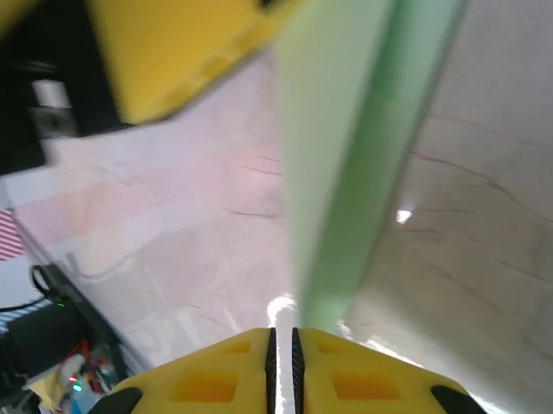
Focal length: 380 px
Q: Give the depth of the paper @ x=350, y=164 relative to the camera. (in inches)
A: 3.7 inches
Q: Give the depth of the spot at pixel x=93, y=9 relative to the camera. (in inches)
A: 3.2 inches
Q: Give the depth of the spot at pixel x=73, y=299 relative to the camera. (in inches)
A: 15.6 inches
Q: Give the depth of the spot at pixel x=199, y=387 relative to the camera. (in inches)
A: 2.8 inches
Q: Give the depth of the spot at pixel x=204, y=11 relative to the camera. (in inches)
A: 3.0 inches
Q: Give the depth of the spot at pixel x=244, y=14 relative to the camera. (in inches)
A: 3.0 inches
